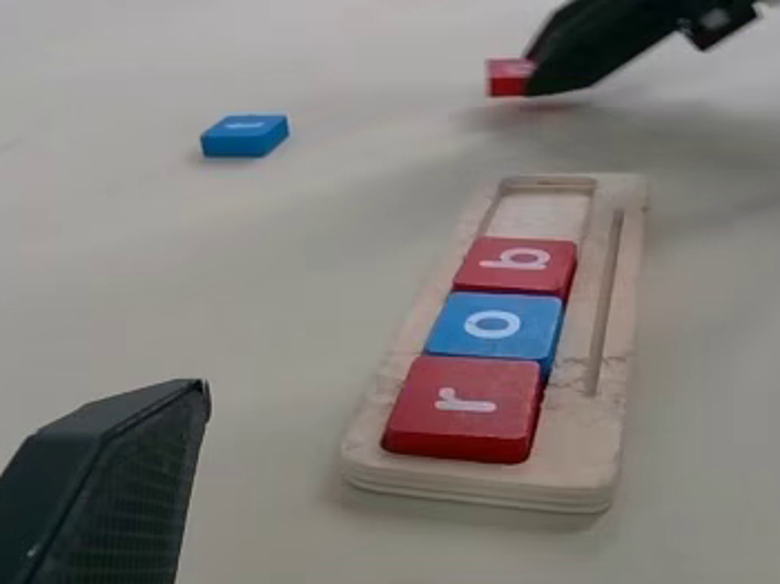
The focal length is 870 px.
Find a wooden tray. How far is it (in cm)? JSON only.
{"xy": [569, 473], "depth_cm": 17.0}
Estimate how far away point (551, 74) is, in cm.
37.0
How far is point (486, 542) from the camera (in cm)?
16.9
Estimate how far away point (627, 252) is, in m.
0.25
